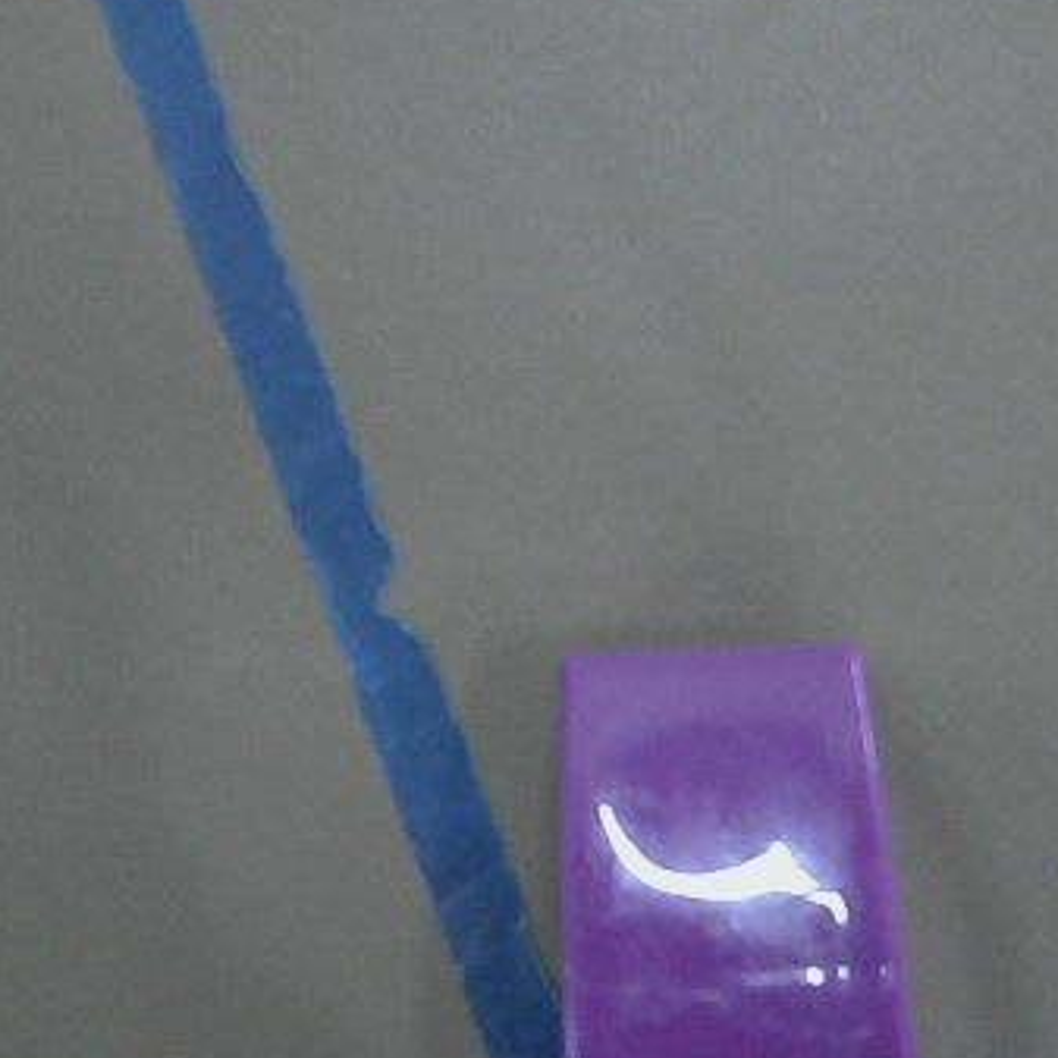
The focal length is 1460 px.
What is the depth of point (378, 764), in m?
0.164
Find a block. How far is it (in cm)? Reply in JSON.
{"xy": [736, 1012], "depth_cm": 13.8}
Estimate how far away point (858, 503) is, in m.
0.167
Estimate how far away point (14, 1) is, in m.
0.176
